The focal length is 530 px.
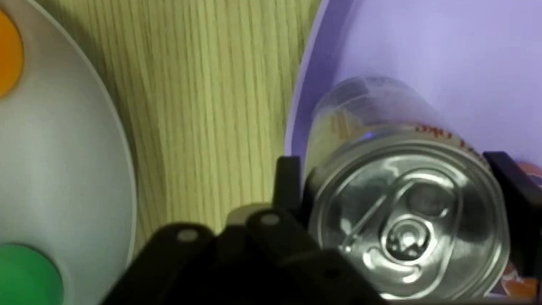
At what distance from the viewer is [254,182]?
0.953ft

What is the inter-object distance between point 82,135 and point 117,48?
0.05 metres

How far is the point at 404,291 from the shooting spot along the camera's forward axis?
0.14 meters

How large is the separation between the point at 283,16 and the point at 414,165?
157 mm

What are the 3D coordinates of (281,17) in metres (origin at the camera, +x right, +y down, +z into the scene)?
(0.005, -0.071, 0.272)

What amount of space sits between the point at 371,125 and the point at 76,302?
22.5cm

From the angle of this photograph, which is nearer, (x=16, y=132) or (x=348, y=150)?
(x=348, y=150)

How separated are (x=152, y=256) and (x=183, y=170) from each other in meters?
0.18

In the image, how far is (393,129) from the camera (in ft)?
0.47

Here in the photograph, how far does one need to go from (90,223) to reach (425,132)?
0.21 metres

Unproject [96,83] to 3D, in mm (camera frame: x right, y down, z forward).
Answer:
(-91, -36, 277)

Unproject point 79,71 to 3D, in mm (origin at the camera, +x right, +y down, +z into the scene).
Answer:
(-100, -42, 277)

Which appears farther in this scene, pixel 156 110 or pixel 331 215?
pixel 156 110

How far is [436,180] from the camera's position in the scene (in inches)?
5.45

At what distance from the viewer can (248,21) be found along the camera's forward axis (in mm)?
273

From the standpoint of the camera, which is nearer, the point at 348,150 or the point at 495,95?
the point at 348,150

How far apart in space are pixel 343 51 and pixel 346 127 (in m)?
0.12

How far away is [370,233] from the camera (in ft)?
0.47

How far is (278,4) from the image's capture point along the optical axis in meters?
0.27

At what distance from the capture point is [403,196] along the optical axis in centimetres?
14.0

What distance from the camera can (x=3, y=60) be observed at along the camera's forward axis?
0.25 meters
